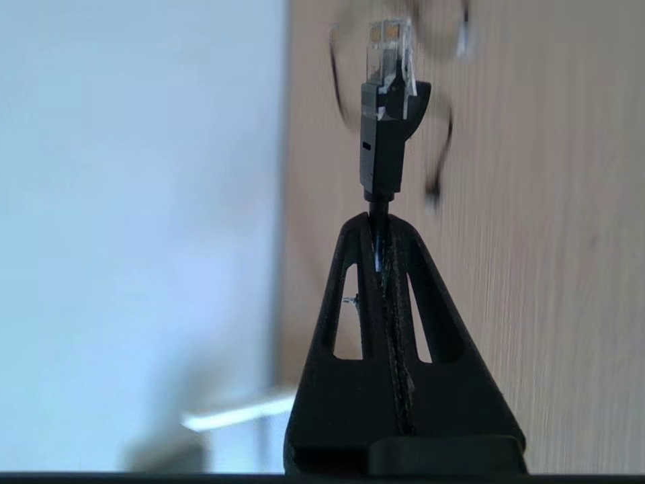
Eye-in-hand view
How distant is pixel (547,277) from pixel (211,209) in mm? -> 331 millimeters
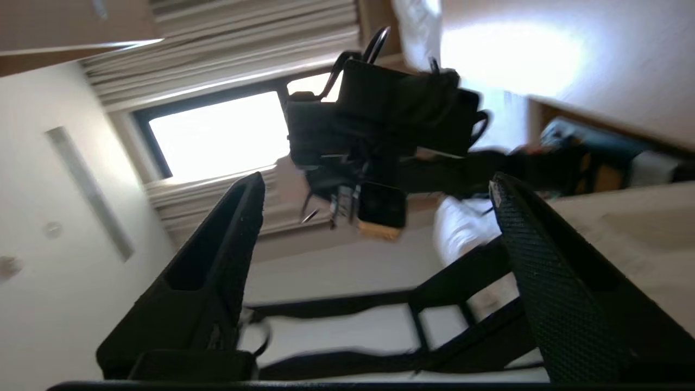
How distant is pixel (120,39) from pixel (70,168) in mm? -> 1318 millimeters
